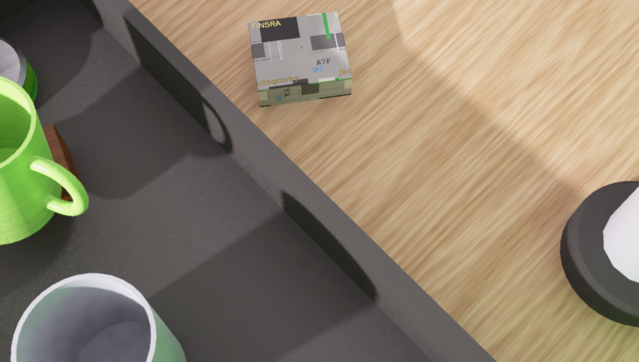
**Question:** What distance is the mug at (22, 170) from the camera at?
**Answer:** 469mm

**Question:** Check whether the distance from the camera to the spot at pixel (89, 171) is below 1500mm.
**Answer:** yes

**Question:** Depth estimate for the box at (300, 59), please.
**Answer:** 618mm

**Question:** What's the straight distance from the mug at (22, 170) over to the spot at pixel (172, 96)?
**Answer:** 187mm

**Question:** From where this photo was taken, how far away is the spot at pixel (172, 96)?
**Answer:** 631mm

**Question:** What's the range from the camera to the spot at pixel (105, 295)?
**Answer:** 478mm

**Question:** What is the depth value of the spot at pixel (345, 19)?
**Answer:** 671mm

